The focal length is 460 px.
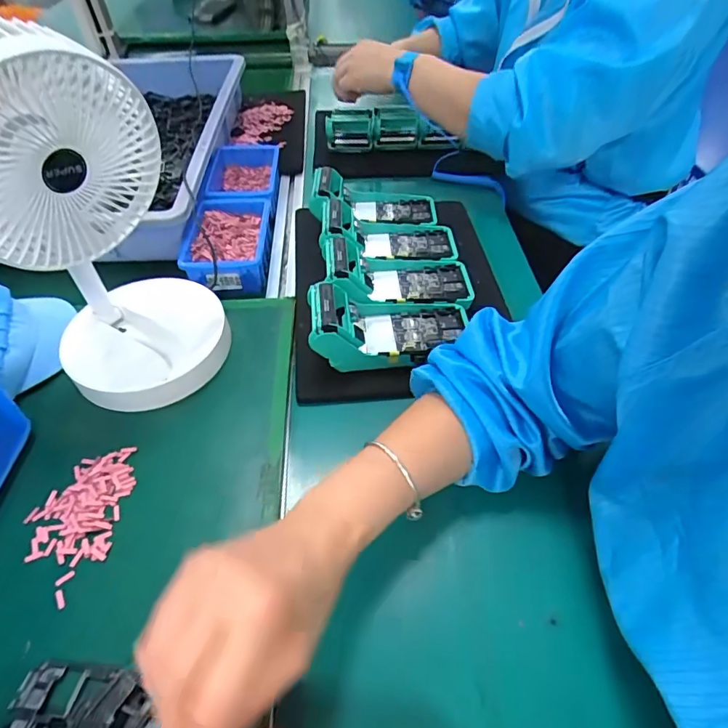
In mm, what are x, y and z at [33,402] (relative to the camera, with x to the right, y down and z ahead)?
(-317, 37, 442)

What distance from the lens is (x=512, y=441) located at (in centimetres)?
35.3

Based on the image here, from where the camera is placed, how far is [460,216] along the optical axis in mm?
667

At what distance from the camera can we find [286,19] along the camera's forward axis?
0.942 metres

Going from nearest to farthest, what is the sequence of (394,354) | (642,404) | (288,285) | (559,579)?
(642,404)
(559,579)
(394,354)
(288,285)

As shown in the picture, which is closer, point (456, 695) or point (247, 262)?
point (456, 695)

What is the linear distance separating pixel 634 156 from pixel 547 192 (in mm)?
144

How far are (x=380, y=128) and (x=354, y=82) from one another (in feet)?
0.256

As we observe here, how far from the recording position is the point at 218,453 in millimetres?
417

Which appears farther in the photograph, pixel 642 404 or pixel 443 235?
pixel 443 235

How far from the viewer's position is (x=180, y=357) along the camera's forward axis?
1.563 ft

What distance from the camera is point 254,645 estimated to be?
0.701 feet

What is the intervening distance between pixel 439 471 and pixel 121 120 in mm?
365

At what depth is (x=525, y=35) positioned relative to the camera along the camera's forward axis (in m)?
0.703

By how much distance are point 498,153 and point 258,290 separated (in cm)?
39.9

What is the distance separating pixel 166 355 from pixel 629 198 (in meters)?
0.821

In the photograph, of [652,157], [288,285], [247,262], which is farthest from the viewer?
[652,157]

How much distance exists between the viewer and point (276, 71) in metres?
1.042

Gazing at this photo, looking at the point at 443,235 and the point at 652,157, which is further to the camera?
the point at 652,157

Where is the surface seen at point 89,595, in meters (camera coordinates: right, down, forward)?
(-0.200, 0.169, 0.336)

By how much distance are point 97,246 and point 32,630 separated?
0.293 meters

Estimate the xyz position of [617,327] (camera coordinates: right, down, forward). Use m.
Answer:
(0.153, -0.022, 0.278)

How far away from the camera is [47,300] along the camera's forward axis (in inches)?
20.36
